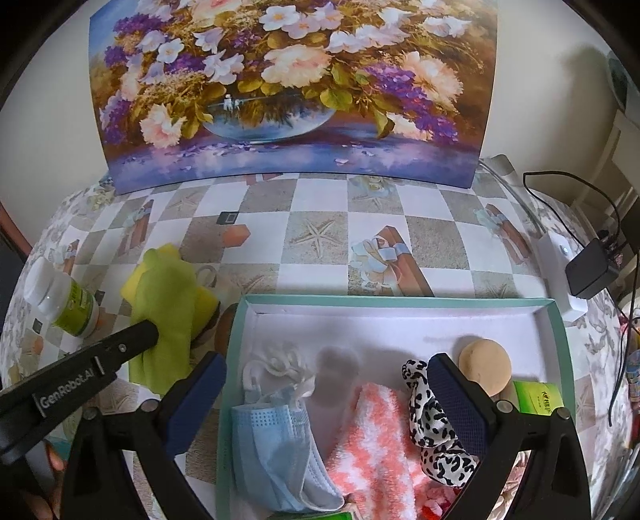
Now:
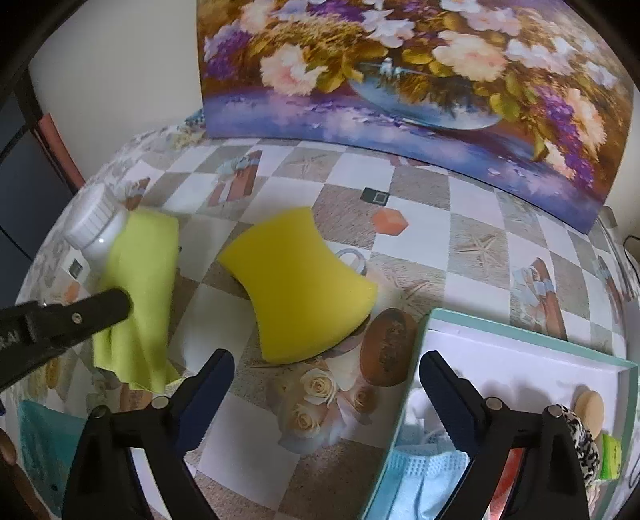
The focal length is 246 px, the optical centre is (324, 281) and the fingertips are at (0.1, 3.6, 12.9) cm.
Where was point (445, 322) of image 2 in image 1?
[266, 304]
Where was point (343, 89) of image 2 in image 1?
[201, 132]
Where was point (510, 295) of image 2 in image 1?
[348, 268]
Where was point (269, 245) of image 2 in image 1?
[144, 278]
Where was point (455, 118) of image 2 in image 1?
[292, 126]
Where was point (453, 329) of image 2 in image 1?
[278, 309]
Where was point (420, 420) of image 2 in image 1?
[257, 386]
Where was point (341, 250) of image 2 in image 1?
[199, 268]
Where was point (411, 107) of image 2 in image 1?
[254, 130]
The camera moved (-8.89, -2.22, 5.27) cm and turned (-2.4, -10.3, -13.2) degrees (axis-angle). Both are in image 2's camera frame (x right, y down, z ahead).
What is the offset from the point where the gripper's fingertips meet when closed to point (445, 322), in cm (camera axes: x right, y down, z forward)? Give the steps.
In image 1: (266, 304)
Lens distortion: too large to triangulate
Depth by eye ≈ 13.6 cm
Right of the camera ≈ 7.4 cm
Down from the camera ≈ 2.5 cm
From the fingertips = (right, down, depth) - fingertips = (7.4, 2.5, 13.6) - (0.1, 3.6, 12.9) = (7.3, -1.1, 0.7) cm
If I closed now, would that point be between the fingertips? no
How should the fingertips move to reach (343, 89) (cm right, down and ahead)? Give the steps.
In image 1: (201, 132)
Lens distortion: too large to triangulate
Depth by eye ≈ 21.3 cm
Right of the camera ≈ 2.2 cm
Down from the camera ≈ -21.5 cm
From the fingertips = (right, down, depth) - fingertips = (2.2, -21.5, 21.3) - (0.1, 3.6, 12.9) = (2.1, -25.1, 8.4) cm
If I closed now, would that point be between the fingertips? no
